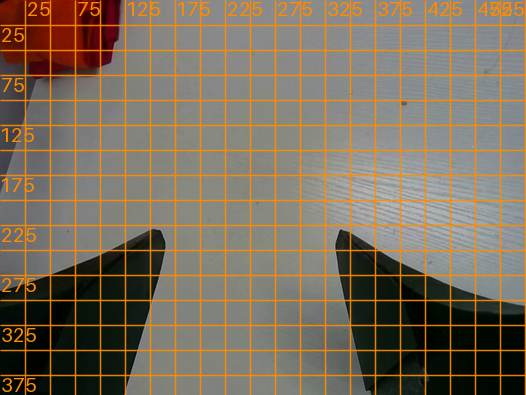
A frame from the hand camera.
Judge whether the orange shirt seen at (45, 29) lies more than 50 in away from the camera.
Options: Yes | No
No
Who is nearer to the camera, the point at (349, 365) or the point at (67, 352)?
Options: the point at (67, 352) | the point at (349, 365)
the point at (67, 352)
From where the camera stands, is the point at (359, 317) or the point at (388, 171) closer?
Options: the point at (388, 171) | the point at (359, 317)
the point at (359, 317)
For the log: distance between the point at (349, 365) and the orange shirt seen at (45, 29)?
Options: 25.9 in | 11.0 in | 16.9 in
25.9 in
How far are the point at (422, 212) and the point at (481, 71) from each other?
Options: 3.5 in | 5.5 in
5.5 in
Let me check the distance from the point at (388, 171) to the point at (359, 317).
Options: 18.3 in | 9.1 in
9.1 in
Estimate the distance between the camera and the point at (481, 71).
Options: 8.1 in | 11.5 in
11.5 in
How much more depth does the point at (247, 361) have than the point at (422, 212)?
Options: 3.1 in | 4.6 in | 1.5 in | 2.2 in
2.2 in
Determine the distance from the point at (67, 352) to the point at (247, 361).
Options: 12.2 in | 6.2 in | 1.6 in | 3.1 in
12.2 in
